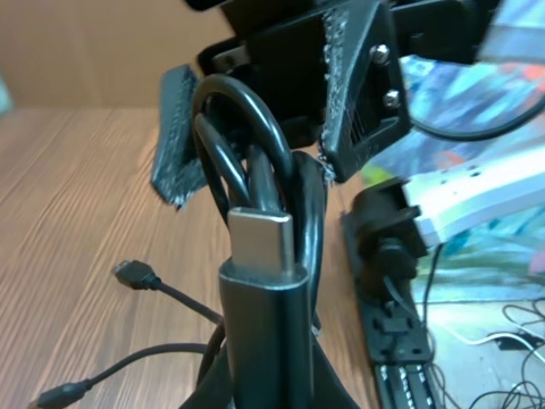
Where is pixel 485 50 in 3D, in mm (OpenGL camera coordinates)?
(146, 105, -247)

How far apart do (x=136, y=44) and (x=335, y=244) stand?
611 millimetres

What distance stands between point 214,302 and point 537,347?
136.5cm

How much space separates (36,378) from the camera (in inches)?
16.02

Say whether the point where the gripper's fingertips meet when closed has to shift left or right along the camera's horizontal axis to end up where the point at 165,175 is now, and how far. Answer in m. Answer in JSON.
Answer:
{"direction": "left", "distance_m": 0.049}

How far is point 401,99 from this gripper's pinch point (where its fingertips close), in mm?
127

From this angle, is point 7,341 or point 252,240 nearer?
point 252,240

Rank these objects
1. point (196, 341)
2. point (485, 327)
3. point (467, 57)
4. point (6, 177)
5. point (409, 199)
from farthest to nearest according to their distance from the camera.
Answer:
point (485, 327) > point (6, 177) > point (196, 341) > point (409, 199) > point (467, 57)

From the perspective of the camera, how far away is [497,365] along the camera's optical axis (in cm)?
124.8

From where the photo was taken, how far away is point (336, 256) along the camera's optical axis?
0.539 metres

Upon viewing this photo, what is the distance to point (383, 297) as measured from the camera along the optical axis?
1.392 feet

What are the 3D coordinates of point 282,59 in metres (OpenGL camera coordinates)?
(0.005, 0.075, -0.190)

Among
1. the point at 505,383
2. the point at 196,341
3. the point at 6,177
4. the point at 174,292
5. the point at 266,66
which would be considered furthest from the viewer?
the point at 505,383

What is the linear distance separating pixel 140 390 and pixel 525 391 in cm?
131.1

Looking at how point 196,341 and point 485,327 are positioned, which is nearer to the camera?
point 196,341

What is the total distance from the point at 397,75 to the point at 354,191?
49.5 cm

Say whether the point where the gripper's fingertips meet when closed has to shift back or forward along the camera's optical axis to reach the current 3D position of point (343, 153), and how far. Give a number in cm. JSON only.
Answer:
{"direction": "forward", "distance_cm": 3.7}

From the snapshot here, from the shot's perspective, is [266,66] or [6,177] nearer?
[266,66]

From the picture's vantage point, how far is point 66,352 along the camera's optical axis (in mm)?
429

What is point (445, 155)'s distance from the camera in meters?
1.021

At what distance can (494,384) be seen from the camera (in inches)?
47.23

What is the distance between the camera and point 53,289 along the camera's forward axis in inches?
19.56

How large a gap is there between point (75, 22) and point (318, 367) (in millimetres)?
907

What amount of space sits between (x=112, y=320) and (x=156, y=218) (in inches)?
7.29

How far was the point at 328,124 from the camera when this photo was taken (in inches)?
5.20

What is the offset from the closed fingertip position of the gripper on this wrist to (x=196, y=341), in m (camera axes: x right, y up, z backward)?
(-0.091, -0.129, -0.345)

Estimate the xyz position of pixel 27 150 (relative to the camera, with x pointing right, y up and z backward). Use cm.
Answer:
(-49.5, 10.9, -75.2)
